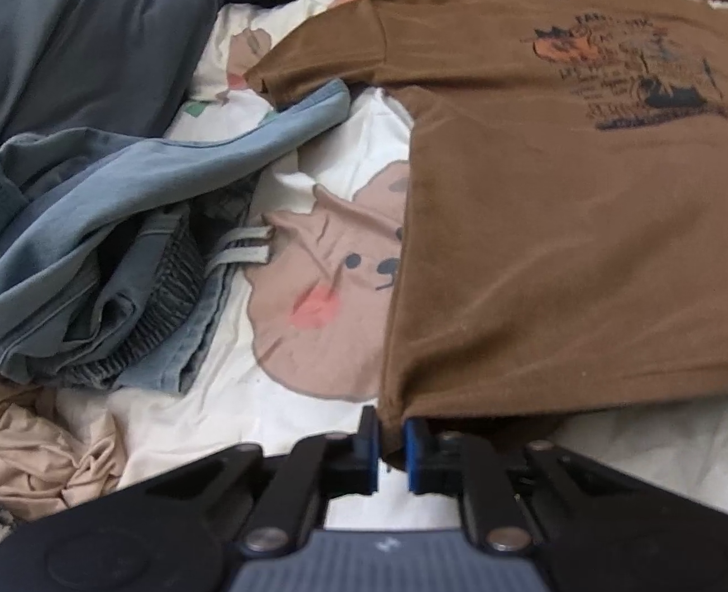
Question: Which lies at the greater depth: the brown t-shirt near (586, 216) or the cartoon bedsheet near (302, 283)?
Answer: Farther: the cartoon bedsheet

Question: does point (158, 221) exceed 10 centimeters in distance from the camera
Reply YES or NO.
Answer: YES.

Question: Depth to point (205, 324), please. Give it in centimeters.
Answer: I'd say 31.0 centimeters.

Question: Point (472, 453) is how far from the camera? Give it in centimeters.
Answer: The depth is 9.9 centimeters.

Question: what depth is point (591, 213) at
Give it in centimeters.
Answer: 24.2 centimeters.

